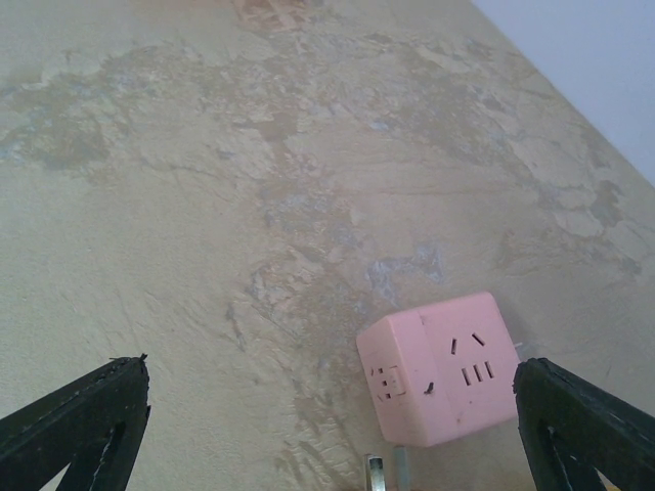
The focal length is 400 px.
In this image, is the pink cube socket at (440, 362) narrower than 4 cm?

No

how far away is the pink cube socket at (440, 362) from the camera in this shot
(Unit: centimetres)

Approximately 18.2 cm

